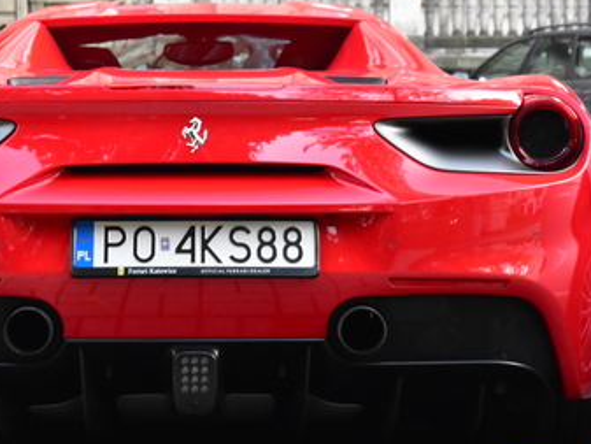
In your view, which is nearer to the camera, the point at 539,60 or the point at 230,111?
the point at 230,111

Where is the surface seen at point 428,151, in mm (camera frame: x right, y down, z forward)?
(322, -170, 3863)

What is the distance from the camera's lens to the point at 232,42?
16.0 ft

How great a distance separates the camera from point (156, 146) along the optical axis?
12.4ft

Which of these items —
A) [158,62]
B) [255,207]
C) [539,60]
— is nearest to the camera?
[255,207]

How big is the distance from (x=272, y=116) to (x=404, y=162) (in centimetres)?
33

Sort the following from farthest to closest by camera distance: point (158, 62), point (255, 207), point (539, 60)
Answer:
point (539, 60)
point (158, 62)
point (255, 207)

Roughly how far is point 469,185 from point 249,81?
598mm

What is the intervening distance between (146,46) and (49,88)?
1.09m

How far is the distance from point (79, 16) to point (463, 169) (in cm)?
148

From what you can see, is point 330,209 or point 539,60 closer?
point 330,209

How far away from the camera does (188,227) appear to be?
12.3 ft

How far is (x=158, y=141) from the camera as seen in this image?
3.77m

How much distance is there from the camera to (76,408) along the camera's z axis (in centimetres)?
398

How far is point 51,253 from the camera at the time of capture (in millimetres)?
3724

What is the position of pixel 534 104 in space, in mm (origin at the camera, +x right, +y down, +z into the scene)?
(583, -288, 3920)

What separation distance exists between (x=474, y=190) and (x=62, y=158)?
985mm

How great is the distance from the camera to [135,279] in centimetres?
375

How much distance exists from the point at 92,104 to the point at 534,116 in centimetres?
109

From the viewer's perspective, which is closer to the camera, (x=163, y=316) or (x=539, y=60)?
(x=163, y=316)

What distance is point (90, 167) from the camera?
3.77 m

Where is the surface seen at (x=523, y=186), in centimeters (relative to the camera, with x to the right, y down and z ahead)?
(55, -8, 386)

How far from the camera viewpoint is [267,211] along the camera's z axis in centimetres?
373
